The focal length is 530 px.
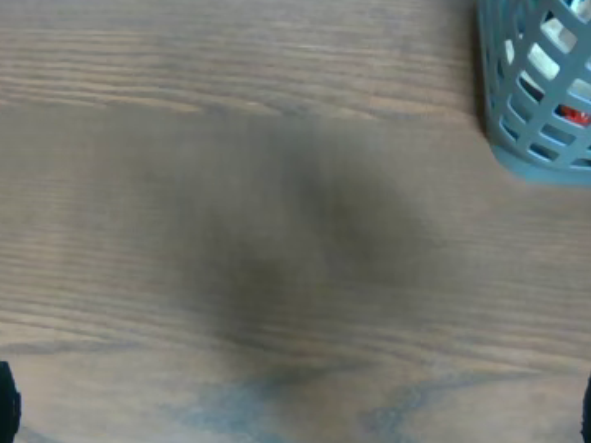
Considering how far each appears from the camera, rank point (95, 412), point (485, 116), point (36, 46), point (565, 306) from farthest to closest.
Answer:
point (36, 46) → point (485, 116) → point (565, 306) → point (95, 412)

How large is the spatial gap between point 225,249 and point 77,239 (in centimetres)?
10.4

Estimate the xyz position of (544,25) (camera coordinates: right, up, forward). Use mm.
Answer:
(125, 99, 271)

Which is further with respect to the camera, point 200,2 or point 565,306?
point 200,2

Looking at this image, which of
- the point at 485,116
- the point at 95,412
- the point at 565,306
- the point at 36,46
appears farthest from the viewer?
the point at 36,46

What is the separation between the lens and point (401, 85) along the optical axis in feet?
1.38

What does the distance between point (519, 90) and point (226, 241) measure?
0.20 m

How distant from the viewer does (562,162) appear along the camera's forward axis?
338 millimetres

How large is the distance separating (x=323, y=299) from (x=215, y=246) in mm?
82

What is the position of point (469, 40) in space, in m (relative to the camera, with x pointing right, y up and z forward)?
(0.141, 0.149, 0.437)

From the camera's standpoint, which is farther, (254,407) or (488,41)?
(488,41)

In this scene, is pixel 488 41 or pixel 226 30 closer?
pixel 488 41

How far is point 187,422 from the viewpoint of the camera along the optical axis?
12.56 inches

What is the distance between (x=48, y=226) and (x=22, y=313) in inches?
2.47

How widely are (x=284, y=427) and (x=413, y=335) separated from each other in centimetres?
9.8

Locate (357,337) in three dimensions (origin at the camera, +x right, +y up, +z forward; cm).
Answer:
(3.8, -7.3, 34.1)

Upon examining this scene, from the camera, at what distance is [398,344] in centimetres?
33.9

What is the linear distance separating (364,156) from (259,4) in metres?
0.17

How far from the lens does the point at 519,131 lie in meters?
0.33

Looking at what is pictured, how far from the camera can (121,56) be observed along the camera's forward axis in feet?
1.41

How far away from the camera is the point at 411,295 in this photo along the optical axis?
352mm

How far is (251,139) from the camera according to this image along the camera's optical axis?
15.68 inches

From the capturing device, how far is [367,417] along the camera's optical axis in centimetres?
32.2
